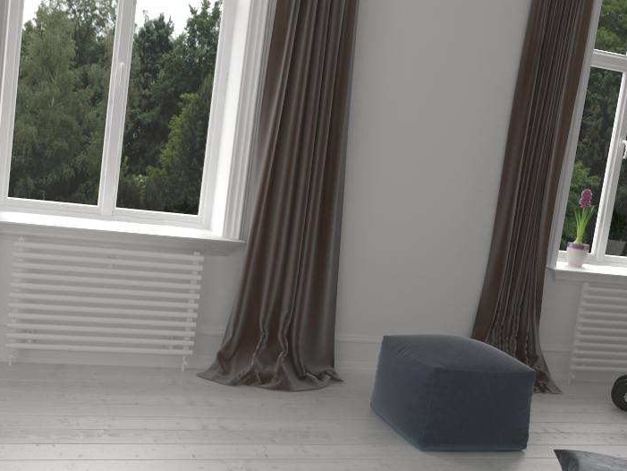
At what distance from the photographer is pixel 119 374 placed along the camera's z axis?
375 centimetres

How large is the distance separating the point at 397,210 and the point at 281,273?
760 mm

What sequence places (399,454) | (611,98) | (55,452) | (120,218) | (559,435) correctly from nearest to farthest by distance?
1. (55,452)
2. (399,454)
3. (559,435)
4. (120,218)
5. (611,98)

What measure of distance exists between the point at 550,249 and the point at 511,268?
32cm

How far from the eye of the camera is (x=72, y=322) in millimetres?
3802

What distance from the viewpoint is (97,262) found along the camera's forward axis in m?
3.70

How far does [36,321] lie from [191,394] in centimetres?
84

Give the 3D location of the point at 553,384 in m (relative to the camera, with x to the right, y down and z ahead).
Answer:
(1.36, 0.85, 4.57)

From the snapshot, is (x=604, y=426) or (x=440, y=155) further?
(x=440, y=155)

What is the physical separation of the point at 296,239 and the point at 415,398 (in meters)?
1.04

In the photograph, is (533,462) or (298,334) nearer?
(533,462)

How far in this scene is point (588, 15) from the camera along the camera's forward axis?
4429 millimetres

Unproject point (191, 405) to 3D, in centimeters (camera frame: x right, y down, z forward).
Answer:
(-54, 75, 348)

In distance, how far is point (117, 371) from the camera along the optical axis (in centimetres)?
381

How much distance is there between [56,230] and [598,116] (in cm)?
340

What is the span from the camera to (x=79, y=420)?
10.2 feet

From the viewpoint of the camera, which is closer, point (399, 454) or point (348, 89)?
point (399, 454)

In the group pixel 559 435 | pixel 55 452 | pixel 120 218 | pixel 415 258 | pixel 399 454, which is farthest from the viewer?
pixel 415 258

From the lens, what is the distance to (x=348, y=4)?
3926mm

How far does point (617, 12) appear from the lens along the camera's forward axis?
16.5 ft

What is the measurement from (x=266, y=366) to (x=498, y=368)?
117cm

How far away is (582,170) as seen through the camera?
5.12m

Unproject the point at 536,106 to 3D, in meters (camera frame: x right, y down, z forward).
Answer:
(1.23, -0.71, 4.44)
